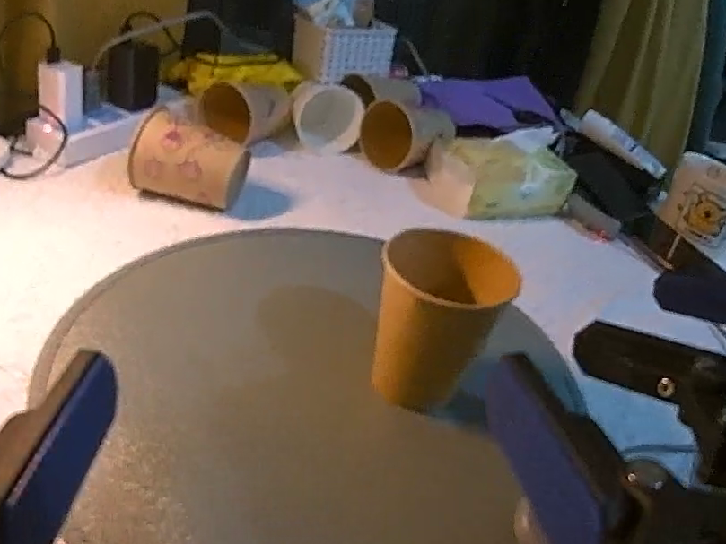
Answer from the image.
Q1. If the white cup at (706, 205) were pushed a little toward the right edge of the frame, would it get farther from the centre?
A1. Yes.

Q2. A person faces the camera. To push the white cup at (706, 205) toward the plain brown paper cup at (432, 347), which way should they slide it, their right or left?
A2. Right.

